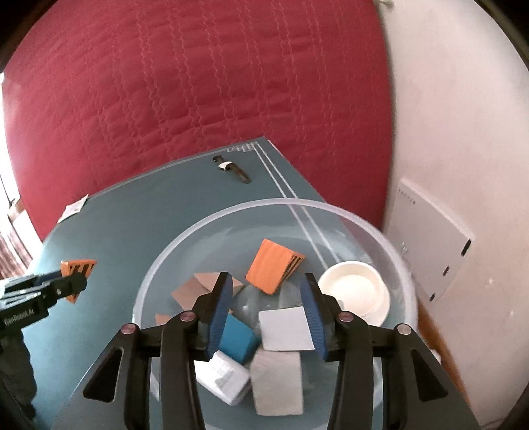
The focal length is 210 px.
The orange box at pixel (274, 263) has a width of 3 cm.
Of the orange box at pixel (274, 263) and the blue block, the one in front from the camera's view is the blue block.
